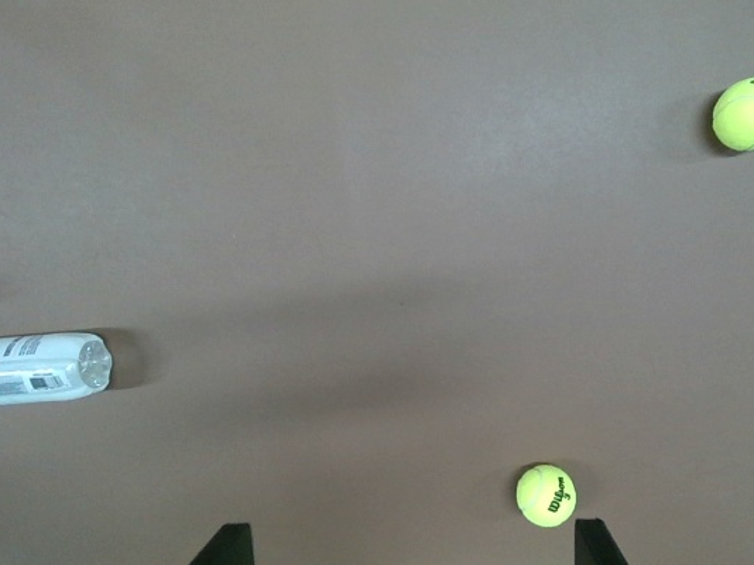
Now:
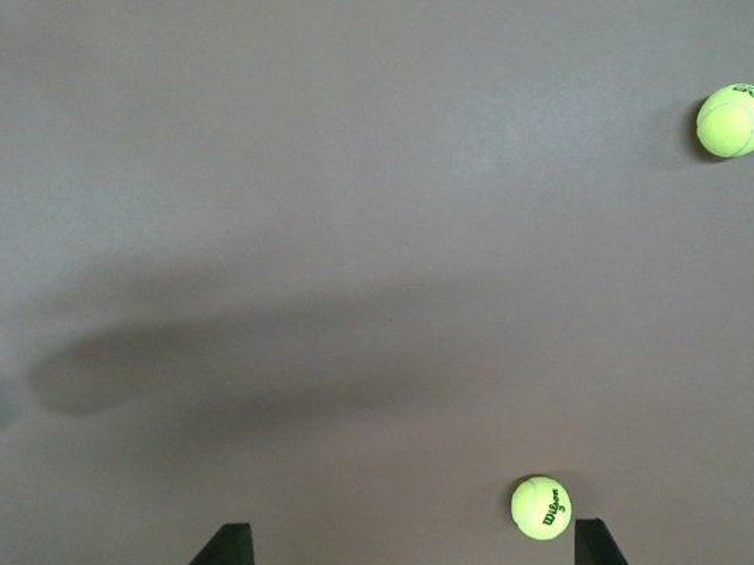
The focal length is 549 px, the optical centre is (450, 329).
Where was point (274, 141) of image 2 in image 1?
[290, 123]
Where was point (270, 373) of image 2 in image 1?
[279, 355]
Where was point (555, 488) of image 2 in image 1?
[561, 476]
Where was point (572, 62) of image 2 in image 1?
[590, 52]
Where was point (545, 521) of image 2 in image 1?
[550, 509]
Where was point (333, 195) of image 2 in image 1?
[348, 179]
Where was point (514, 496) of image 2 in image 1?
[520, 483]
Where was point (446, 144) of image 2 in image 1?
[463, 130]
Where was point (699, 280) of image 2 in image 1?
[710, 273]
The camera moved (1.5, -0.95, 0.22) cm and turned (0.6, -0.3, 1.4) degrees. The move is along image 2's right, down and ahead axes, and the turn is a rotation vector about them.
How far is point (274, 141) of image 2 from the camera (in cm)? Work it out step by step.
Match in image 1: (290, 123)
Lens distortion: small
With the camera's turn undone = (290, 123) rotated by (-0.6, 0.3, -1.4) degrees = (289, 134)
Disparity in x = 289 - 274 = 15 px
Pixels from centre = 289 - 450 = -161 px
Depth = (focal length * move right - pixels from centre * move ahead) / disparity = (549 * 1.5 - (-161) * 0.22) / 15 = (823.5 - (-35.42)) / 15 = 858.92 / 15 = 57.3 cm
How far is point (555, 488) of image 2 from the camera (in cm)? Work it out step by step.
Match in image 1: (561, 476)
Lens distortion: small
With the camera's turn undone = (561, 476) rotated by (-0.6, 0.3, -1.4) degrees = (568, 480)
Disparity in x = 568 - 555 = 13 px
Pixels from centre = 568 - 450 = 118 px
Depth = (focal length * move right - pixels from centre * move ahead) / disparity = (549 * 1.5 - 118 * 0.22) / 13 = (823.5 - 25.96) / 13 = 797.54 / 13 = 61.3 cm
